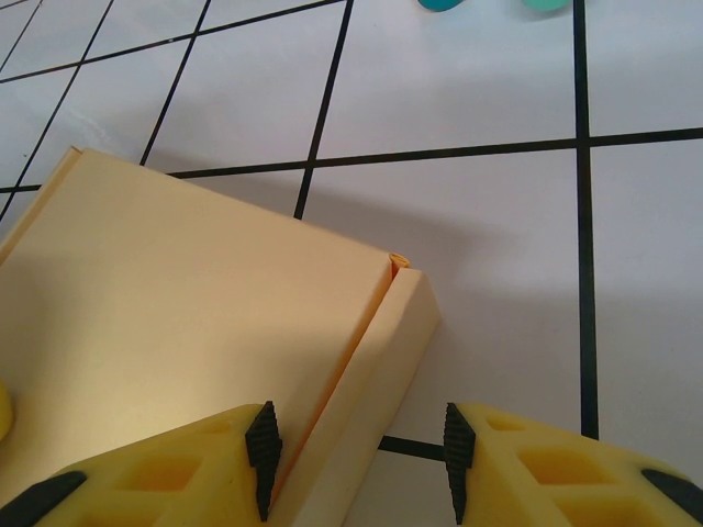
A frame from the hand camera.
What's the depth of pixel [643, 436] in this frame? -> Approximately 10.4 centimetres.
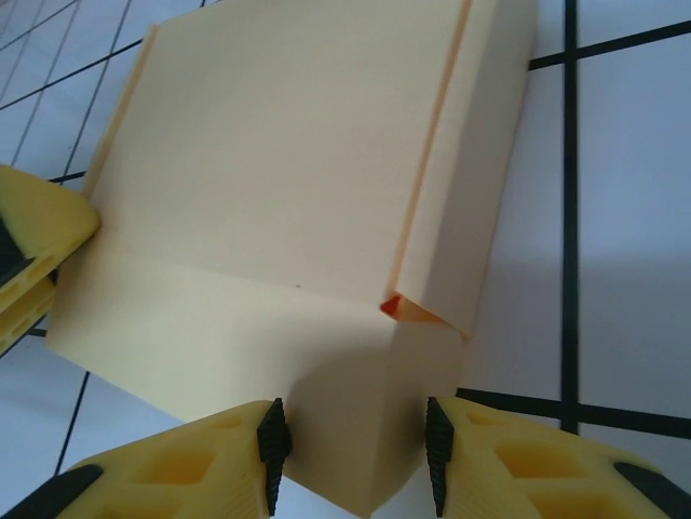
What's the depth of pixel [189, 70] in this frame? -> Approximately 15.4 centimetres.
